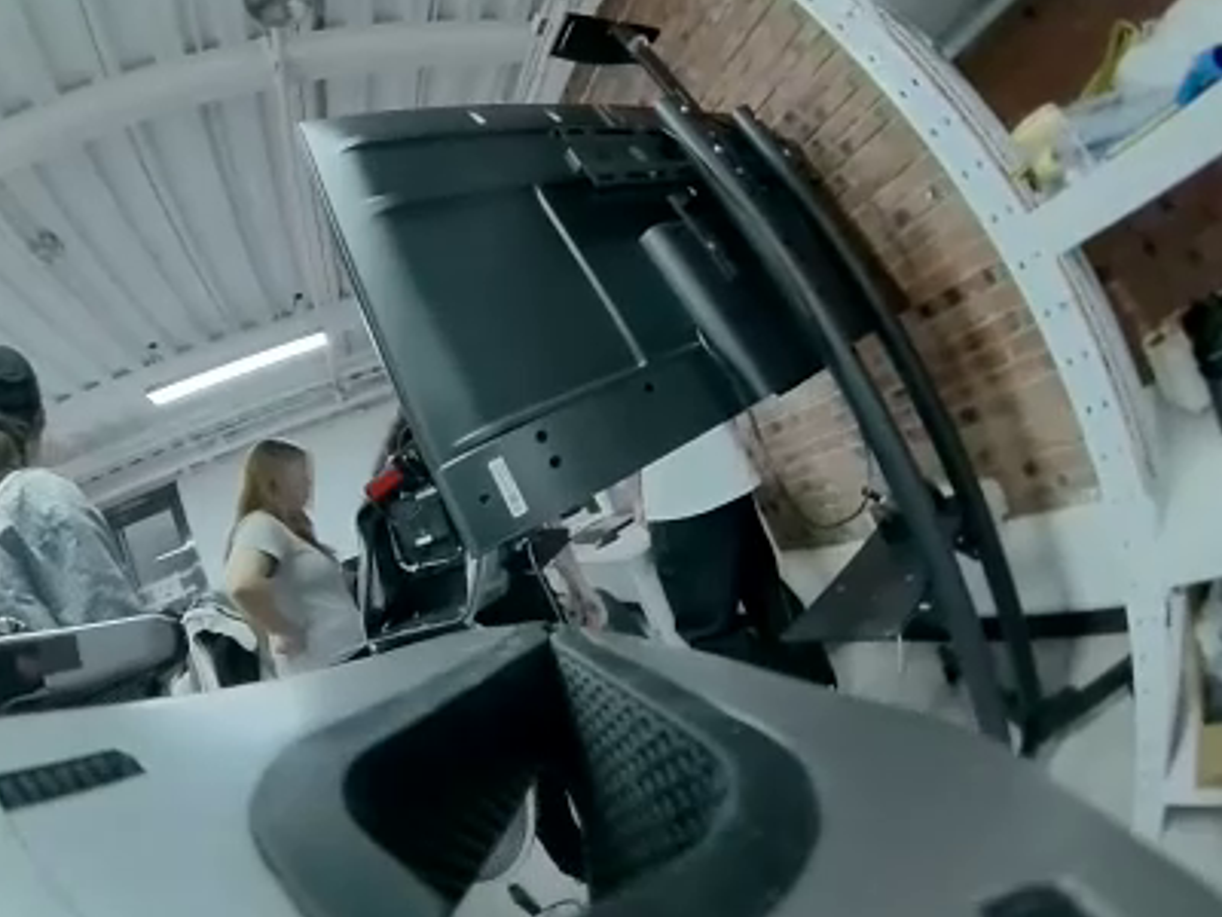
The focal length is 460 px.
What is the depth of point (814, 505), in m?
1.526
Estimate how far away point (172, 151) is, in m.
1.495
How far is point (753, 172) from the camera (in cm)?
74.9
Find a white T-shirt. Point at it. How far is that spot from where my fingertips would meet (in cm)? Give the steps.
Where the fingertips would meet: pixel (520, 625), depth ≈ 10.7 cm
White T-shirt: pixel (710, 472), depth ≈ 115.3 cm
Forward = object depth - fingertip depth = 115.3 - 10.7 = 104.6 cm
Right of the fingertips ≈ 42.7 cm
Down from the fingertips ≈ 11.0 cm
Straight-line distance = √(forward² + right² + down²) = √(104.6² + 42.7² + 11.0²) = 113.5 cm
